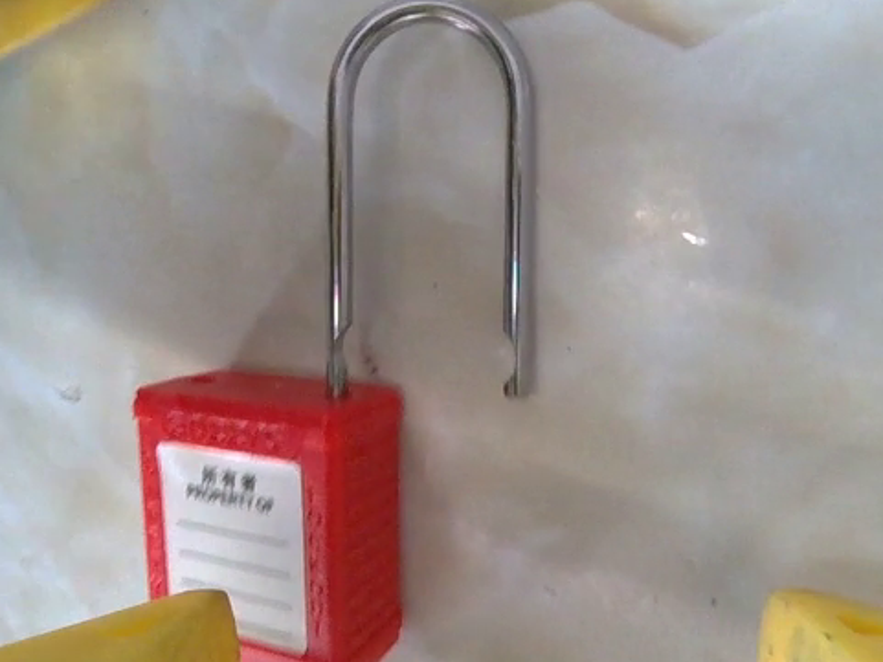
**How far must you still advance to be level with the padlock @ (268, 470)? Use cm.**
2.0cm

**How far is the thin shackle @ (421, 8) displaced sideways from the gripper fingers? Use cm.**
1.1cm left

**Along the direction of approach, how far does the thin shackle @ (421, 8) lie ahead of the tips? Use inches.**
1.9in

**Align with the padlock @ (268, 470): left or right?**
left

